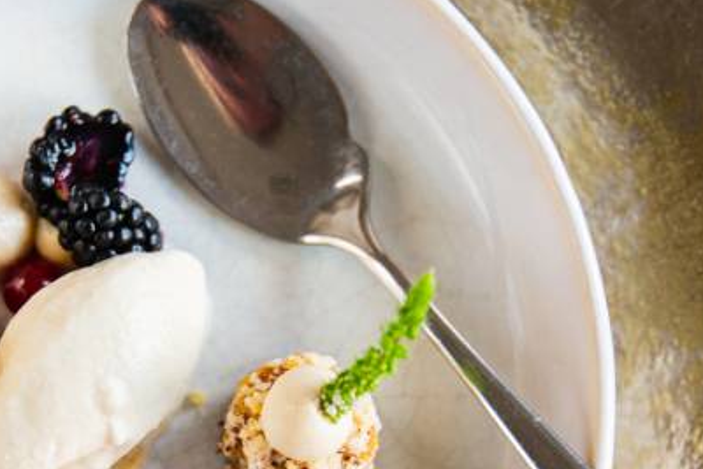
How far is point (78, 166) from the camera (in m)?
0.438
